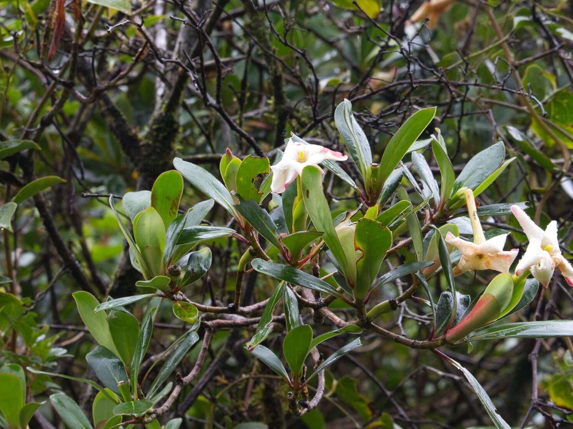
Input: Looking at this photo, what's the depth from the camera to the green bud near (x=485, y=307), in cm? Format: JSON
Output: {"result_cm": 46}
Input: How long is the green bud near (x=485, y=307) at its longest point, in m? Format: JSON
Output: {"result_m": 0.05}
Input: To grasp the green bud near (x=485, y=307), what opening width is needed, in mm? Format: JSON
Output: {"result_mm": 16}
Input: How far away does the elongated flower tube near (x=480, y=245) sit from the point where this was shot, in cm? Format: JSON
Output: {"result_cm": 47}
